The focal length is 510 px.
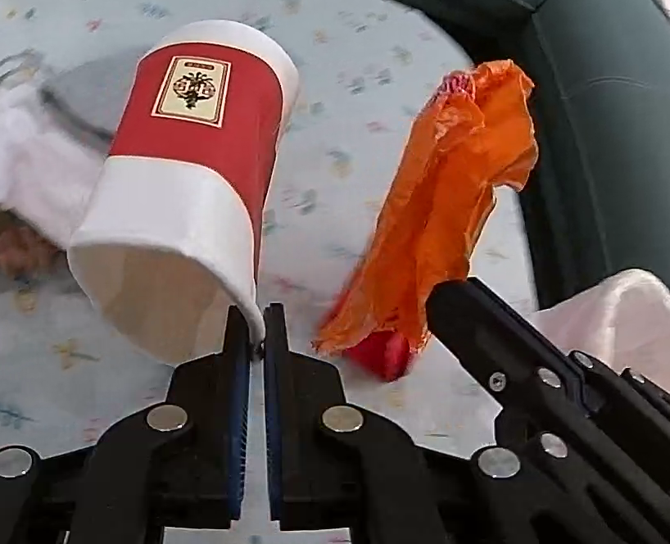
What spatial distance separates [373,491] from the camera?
6.9cm

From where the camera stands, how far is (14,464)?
0.211 ft

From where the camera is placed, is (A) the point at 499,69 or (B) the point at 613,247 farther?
(B) the point at 613,247

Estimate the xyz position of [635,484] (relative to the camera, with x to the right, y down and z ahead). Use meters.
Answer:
(0.063, 0.046, 0.084)

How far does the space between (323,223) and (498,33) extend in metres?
0.857

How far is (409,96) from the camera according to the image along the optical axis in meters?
0.355

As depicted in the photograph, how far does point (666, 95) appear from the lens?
0.757m

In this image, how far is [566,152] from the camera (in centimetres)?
76.7

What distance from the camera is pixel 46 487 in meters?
0.066

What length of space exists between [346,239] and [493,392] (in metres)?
0.172

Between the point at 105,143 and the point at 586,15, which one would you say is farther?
the point at 586,15

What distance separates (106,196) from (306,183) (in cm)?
19.7

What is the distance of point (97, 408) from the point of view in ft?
0.651

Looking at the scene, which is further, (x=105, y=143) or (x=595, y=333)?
(x=595, y=333)

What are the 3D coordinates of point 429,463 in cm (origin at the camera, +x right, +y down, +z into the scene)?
(1.7, 3.3, 8.2)

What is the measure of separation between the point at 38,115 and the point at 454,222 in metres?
0.185

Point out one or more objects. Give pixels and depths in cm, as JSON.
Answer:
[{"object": "orange bag", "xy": [442, 229], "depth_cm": 15.7}]

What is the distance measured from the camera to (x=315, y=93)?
12.31 inches
